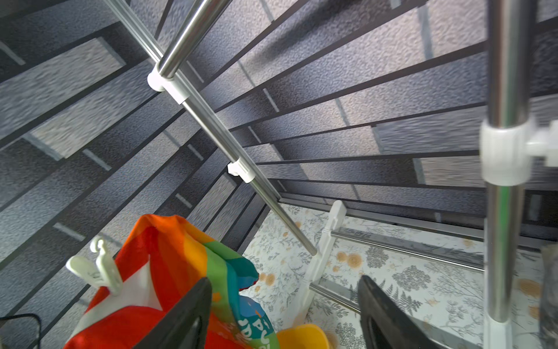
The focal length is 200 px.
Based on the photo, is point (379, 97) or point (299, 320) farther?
point (299, 320)

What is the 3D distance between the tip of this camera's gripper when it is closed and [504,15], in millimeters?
181

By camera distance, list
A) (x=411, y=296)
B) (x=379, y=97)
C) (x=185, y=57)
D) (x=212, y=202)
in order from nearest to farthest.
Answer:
(x=185, y=57)
(x=379, y=97)
(x=411, y=296)
(x=212, y=202)

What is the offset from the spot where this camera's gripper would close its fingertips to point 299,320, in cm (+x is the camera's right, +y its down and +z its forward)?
(4.6, 30.2, 41.5)

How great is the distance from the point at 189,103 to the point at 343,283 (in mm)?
546

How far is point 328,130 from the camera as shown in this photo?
1.678 ft

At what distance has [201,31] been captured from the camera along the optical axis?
219 millimetres

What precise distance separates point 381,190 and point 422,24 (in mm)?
381

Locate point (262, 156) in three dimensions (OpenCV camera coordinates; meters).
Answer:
(-0.077, -0.072, 0.795)

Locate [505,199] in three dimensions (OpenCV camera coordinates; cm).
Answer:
(19.7, 1.9, 17.1)

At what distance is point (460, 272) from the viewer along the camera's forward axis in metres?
0.418

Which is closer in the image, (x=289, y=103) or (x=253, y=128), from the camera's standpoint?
(x=289, y=103)

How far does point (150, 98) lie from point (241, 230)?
0.580 m

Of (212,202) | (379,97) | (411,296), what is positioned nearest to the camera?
(379,97)

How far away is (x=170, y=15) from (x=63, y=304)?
77.3 centimetres

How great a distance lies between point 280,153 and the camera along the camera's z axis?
712 millimetres

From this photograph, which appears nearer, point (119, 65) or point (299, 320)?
point (299, 320)

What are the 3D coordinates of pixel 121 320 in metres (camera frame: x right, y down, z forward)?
(-0.163, 0.138, 0.199)

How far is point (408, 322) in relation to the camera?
0.066 meters

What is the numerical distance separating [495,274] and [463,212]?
27.6 cm

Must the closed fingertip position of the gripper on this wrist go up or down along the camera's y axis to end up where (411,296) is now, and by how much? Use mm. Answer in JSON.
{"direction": "down", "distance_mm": 200}

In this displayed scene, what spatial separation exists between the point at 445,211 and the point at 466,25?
39.2cm

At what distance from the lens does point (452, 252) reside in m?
0.447

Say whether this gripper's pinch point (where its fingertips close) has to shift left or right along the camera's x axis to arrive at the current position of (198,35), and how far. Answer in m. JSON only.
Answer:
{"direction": "left", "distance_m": 0.096}

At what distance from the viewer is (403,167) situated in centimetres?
46.9

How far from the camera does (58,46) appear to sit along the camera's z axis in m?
0.505

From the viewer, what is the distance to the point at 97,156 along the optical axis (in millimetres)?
556
